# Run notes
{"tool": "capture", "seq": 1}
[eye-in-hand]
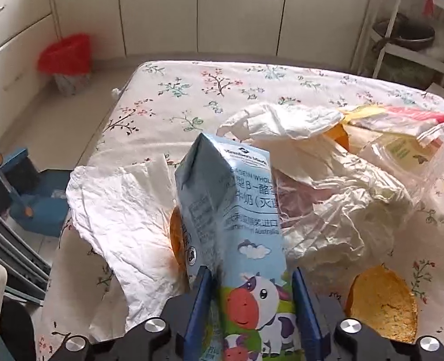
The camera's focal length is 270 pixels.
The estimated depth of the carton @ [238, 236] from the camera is 106 mm.
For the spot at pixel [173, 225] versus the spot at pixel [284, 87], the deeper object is the spot at pixel [284, 87].
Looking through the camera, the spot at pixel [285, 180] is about 150 mm away.
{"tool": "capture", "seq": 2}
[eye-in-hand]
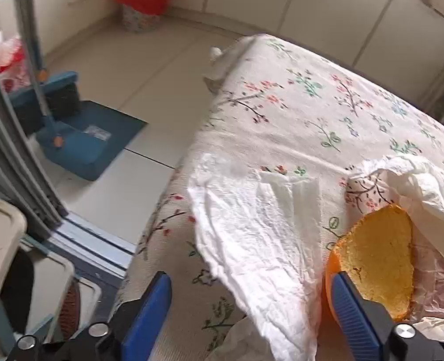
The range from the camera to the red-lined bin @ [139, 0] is 916 mm.
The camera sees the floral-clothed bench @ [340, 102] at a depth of 240 mm.
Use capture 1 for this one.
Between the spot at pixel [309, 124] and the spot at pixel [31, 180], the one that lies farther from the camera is the spot at pixel [31, 180].
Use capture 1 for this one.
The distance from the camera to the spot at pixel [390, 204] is 115 mm.
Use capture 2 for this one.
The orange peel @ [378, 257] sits 136 mm from the camera.
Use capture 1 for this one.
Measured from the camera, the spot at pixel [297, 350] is 91 mm away.
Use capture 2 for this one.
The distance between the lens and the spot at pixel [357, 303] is 82 mm.
